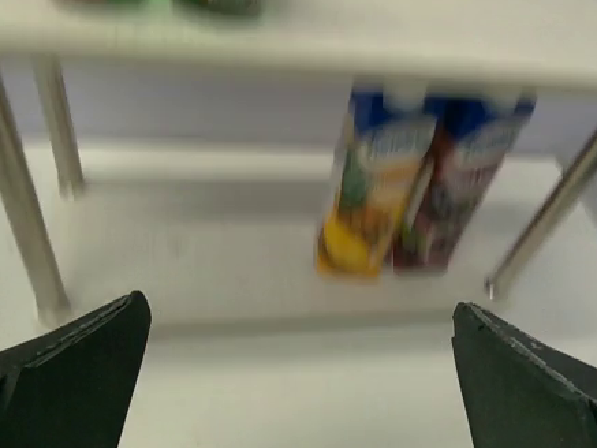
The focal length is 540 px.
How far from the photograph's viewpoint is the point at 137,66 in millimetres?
313

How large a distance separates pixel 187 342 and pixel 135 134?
319 millimetres

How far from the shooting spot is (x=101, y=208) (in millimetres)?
580

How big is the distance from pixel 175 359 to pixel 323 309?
0.526 feet

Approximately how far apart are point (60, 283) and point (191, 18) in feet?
0.915

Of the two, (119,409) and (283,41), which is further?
(283,41)

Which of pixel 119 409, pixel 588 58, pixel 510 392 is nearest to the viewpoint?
pixel 510 392

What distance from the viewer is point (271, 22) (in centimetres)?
33.8

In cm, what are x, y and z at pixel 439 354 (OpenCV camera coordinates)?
(16.2, 15.0, 60.3)

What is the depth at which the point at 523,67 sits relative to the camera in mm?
360

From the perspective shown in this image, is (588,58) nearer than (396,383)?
Yes

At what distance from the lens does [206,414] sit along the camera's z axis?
20.30 inches

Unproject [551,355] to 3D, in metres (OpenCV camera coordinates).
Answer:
(0.049, 0.025, 0.099)

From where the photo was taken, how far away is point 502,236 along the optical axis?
74.9 cm

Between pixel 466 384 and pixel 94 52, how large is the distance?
0.267 m

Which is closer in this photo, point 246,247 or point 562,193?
point 562,193

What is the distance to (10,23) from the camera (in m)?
0.290

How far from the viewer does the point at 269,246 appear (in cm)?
58.3

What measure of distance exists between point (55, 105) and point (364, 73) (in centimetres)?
32.7

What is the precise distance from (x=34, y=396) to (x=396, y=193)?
1.356 feet

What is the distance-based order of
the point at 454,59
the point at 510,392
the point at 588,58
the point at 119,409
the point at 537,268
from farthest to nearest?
the point at 537,268
the point at 588,58
the point at 454,59
the point at 119,409
the point at 510,392

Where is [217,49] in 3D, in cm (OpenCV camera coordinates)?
(-4.6, -10.0, 31.4)

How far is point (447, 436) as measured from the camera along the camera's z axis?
539 millimetres
